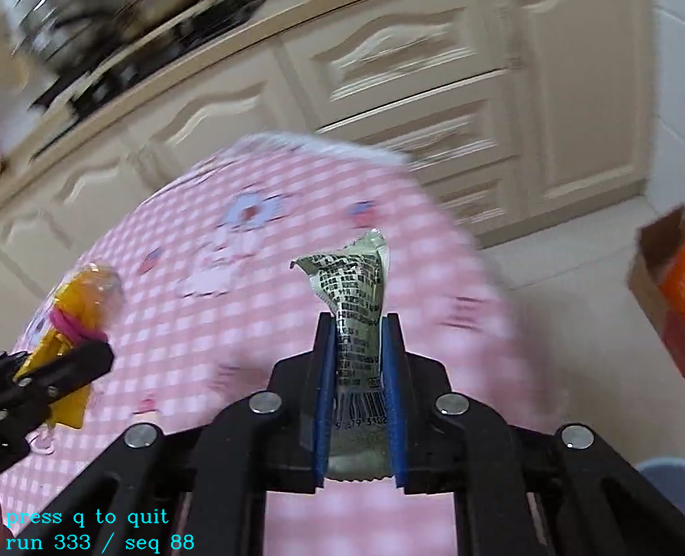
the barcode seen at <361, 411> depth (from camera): 0.108 m
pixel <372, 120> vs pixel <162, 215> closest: pixel <162, 215>
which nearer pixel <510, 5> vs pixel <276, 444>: pixel <276, 444>
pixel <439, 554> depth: 0.144 m
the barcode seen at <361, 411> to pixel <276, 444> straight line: 0.037 m
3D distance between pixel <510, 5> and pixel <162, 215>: 0.703 m
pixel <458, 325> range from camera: 0.213 m
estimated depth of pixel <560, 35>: 0.630 m
